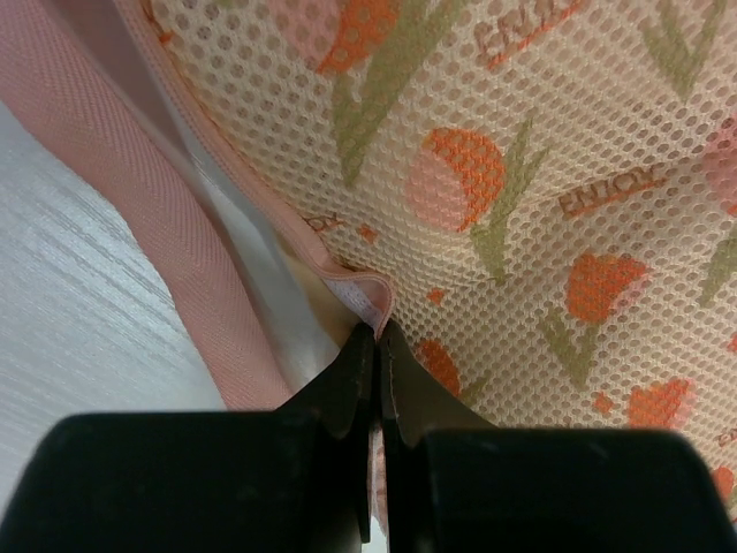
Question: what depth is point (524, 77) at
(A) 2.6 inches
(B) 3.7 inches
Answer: (B)

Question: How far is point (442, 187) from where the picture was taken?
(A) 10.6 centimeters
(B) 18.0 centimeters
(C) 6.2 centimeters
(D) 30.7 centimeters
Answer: (A)

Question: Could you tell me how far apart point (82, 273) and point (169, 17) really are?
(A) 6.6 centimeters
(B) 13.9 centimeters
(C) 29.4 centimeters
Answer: (A)

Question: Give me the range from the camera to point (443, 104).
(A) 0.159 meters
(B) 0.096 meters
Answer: (B)

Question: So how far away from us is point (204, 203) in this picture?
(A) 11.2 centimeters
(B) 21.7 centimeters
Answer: (A)

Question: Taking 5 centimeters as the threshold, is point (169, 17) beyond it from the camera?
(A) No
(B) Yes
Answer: (B)

